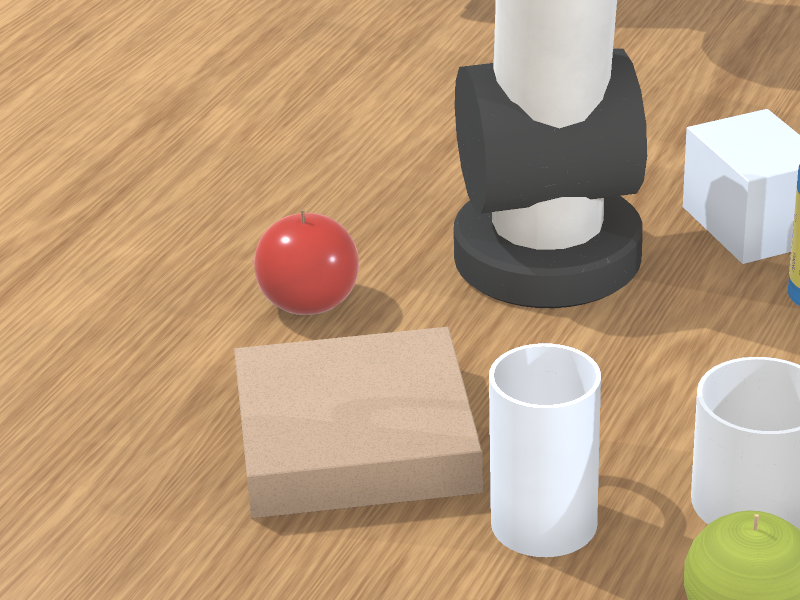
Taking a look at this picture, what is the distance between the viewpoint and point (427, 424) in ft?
4.167

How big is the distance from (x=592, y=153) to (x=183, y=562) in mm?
422

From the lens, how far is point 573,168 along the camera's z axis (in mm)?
1396

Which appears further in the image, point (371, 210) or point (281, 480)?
point (371, 210)

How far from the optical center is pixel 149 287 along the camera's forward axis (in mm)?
1488

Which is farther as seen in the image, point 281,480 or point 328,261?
point 328,261

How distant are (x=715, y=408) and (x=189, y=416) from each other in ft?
1.188

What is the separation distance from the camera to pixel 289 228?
1417 mm

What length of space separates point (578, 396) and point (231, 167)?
529 mm

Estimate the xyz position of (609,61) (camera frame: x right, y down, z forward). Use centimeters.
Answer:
(14.9, -16.9, 138.1)

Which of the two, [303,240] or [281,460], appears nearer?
[281,460]

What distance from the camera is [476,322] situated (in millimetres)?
1431

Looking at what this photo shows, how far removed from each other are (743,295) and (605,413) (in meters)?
0.183

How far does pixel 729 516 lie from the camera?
113.1 cm

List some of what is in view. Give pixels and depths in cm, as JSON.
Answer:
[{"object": "mug", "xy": [544, 449], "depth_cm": 116.3}]

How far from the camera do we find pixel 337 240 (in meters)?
1.416

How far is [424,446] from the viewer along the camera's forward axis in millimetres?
1250

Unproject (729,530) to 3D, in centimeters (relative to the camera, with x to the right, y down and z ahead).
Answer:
(18.9, 13.2, 111.6)
